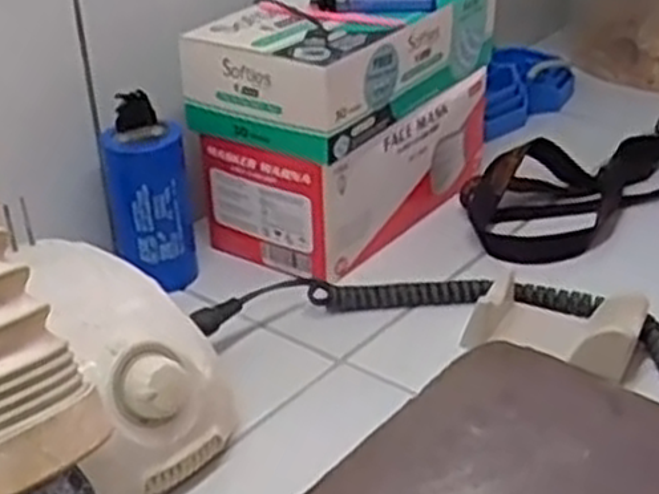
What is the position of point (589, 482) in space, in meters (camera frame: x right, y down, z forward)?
(0.121, 0.110, 0.445)

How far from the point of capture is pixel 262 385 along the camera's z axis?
1.841 ft

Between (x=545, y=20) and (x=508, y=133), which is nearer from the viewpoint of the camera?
(x=508, y=133)

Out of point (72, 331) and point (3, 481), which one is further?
point (72, 331)

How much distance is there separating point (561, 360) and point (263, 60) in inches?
9.29

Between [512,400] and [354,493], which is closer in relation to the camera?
[354,493]

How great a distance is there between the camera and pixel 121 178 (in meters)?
0.575

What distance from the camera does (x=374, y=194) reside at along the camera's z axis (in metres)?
0.612

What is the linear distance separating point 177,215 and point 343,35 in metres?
0.148

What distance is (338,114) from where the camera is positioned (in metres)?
0.553

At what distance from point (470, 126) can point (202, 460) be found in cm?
36.1

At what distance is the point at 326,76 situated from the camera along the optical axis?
53.6 centimetres

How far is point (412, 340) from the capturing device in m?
0.665

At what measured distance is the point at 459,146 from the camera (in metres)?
0.692

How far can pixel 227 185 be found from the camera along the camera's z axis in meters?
0.618

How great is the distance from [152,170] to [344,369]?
167 millimetres

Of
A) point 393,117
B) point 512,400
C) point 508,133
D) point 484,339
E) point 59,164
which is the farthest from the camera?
point 59,164

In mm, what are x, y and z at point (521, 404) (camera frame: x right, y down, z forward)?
(98, 81, 492)

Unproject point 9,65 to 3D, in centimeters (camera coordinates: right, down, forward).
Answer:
(-28.3, -16.0, 84.9)

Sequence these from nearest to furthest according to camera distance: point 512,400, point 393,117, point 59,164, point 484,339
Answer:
point 512,400 < point 484,339 < point 393,117 < point 59,164

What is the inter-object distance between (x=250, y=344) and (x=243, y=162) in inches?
4.59

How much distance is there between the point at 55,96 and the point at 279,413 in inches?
19.09

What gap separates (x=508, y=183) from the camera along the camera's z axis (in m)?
0.667
